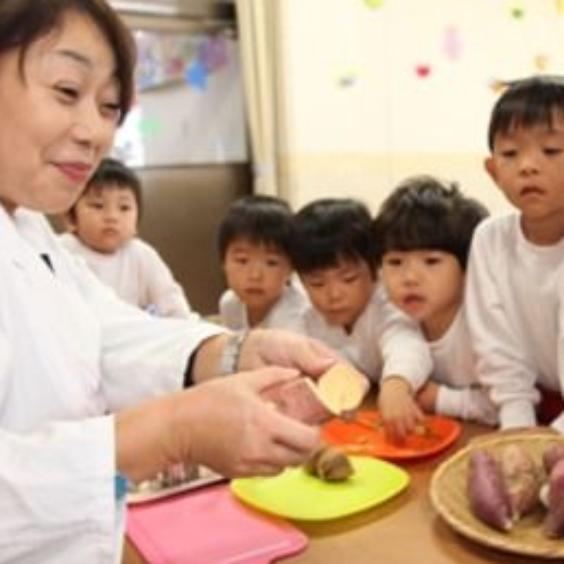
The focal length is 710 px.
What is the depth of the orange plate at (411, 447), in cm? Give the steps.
Opposite edges: (322, 427), (456, 441)
True size ≈ 23.9 cm
Size in pixels = √((456 − 322)² + (441 − 427)²) = 135 px
Depth = focal length × true size / size in pixels = 710 × 23.9 / 135 = 125.7 cm
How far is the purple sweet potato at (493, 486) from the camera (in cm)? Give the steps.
Opposite edges: (480, 450), (496, 530)
True size ≈ 10.1 cm
Size in pixels = √((496 − 480)² + (530 − 450)²) = 82 px
Depth = focal length × true size / size in pixels = 710 × 10.1 / 82 = 87.5 cm
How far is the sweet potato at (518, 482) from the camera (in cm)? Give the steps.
Opposite edges: (512, 442), (528, 512)
True size ≈ 9.4 cm
Size in pixels = √((528 − 512)² + (512 − 442)²) = 72 px
Depth = focal length × true size / size in pixels = 710 × 9.4 / 72 = 92.7 cm
